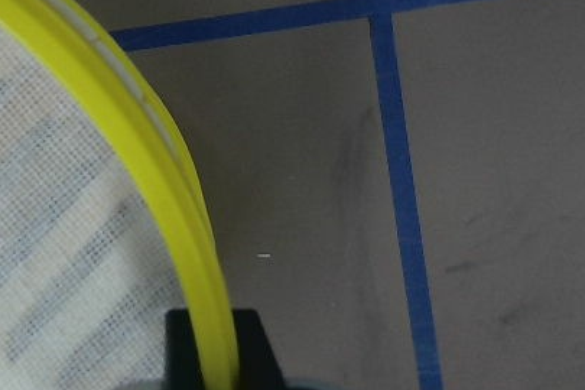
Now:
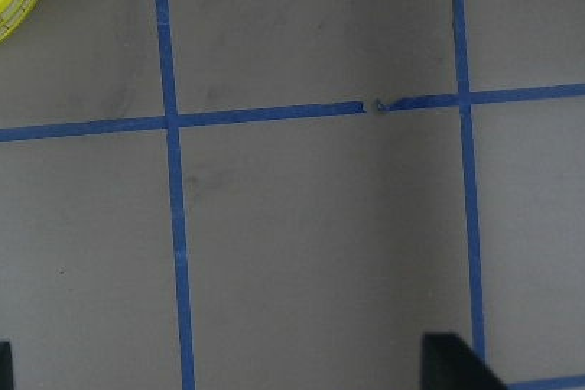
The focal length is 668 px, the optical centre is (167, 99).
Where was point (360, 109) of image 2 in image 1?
out of view
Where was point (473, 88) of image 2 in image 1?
out of view
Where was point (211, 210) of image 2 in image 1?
out of view
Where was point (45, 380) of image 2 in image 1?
out of view
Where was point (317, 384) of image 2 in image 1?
out of view
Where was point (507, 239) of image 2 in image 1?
out of view
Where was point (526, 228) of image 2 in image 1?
out of view
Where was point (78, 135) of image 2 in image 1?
out of view
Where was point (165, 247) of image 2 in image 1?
out of view
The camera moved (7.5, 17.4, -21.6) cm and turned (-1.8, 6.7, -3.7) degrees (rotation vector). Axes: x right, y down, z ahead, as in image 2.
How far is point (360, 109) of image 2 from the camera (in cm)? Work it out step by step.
Same point in image 1: out of view, so can't triangulate
Estimated depth: about 53.2 cm
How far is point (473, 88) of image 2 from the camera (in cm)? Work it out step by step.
Same point in image 1: out of view, so can't triangulate
Estimated depth: about 53.9 cm
